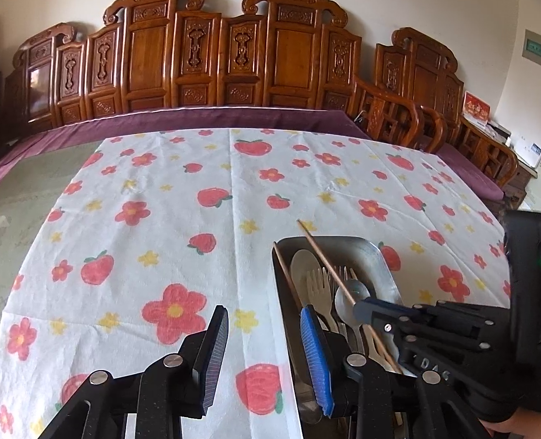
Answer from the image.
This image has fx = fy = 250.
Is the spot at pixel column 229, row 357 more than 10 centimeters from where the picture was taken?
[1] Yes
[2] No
[1] Yes
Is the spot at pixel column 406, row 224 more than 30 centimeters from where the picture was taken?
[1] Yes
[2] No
[1] Yes
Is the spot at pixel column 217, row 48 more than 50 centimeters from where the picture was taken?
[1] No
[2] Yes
[2] Yes
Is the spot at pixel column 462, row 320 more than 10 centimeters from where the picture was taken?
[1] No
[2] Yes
[2] Yes
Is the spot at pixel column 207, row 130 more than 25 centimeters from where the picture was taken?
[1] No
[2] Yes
[2] Yes
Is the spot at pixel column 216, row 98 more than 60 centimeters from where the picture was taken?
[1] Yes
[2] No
[1] Yes
